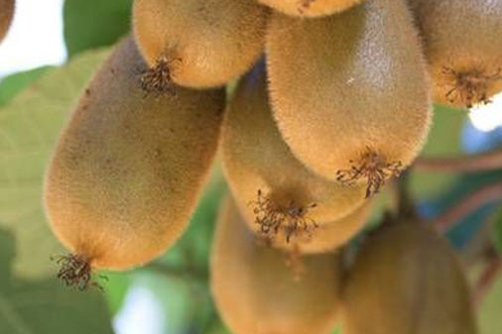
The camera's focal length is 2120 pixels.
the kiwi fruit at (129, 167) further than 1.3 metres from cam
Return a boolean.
false
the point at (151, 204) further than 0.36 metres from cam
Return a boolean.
true
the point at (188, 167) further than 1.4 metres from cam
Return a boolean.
false
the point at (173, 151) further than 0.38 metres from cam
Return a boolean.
true
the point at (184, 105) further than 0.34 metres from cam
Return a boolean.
true
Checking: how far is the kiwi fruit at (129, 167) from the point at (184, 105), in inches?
about 1.0 inches
